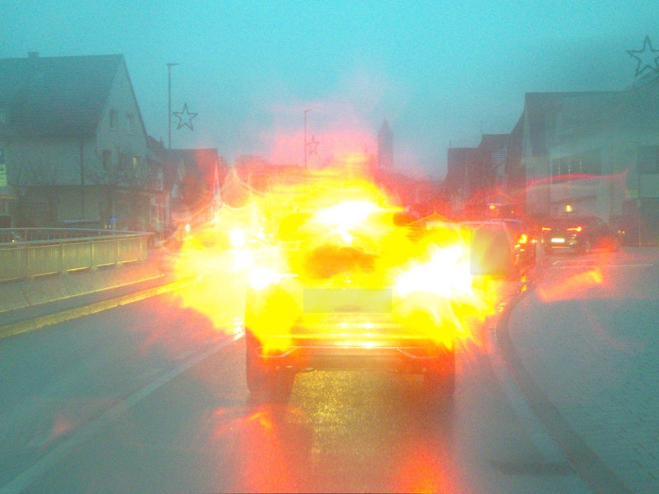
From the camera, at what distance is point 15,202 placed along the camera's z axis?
4948 cm

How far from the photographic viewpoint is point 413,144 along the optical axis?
1131cm

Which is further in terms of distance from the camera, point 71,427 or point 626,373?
point 626,373

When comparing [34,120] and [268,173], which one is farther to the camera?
[34,120]

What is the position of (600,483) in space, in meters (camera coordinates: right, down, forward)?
(1.59, 1.38, 8.31)

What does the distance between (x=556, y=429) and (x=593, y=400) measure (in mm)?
1527

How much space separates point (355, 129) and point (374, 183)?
460mm

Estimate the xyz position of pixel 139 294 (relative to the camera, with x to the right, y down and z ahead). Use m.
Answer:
(-3.52, 0.88, 26.15)

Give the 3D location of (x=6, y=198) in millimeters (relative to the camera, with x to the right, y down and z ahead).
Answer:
(-11326, -1708, 49398)

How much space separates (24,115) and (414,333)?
40286mm

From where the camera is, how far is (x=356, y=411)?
11.3 meters

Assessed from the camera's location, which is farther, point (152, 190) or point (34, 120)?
point (152, 190)

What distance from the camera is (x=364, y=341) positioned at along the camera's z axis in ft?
36.9

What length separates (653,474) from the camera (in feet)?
28.2

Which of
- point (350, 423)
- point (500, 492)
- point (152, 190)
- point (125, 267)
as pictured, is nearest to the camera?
point (500, 492)

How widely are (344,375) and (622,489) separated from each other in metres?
3.51

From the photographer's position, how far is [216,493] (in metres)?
7.89

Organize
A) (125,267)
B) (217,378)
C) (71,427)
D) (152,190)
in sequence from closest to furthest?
(71,427) → (217,378) → (125,267) → (152,190)

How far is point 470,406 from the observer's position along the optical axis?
11.4 meters

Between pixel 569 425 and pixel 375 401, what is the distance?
1598 mm

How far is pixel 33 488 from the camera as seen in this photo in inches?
312

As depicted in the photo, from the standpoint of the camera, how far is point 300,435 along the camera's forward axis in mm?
10058

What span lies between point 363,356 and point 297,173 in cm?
154
